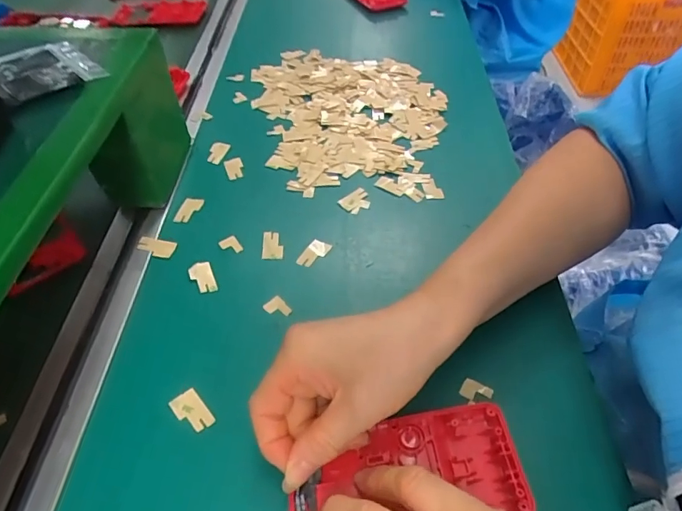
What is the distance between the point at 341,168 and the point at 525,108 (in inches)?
20.74

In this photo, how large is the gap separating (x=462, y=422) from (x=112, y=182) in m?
0.306

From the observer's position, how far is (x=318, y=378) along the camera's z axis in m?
0.235

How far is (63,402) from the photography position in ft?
0.938

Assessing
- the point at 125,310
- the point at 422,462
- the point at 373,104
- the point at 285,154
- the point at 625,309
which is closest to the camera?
the point at 422,462

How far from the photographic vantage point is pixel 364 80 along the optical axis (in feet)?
1.682

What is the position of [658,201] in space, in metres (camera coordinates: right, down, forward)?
(0.208, -0.035, 0.298)

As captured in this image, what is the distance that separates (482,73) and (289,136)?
622mm

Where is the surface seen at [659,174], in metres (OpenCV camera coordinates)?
(0.195, -0.050, 0.279)

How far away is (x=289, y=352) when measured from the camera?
0.781ft

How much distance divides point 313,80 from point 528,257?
0.343 metres

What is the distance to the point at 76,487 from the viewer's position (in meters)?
0.253

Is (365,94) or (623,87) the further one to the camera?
(365,94)

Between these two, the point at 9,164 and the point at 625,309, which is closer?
the point at 9,164

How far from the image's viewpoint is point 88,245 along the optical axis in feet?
1.202

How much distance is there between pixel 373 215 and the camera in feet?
1.285

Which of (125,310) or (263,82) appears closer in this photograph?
(125,310)

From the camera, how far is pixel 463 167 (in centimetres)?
43.5

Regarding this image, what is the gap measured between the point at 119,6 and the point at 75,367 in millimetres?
561

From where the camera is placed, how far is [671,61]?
275 millimetres

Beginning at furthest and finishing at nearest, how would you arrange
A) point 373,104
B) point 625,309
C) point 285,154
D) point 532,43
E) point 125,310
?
point 532,43 > point 373,104 > point 285,154 > point 625,309 > point 125,310

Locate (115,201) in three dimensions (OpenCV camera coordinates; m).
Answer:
(-0.180, -0.043, 0.388)

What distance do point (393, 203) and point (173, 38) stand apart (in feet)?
1.407
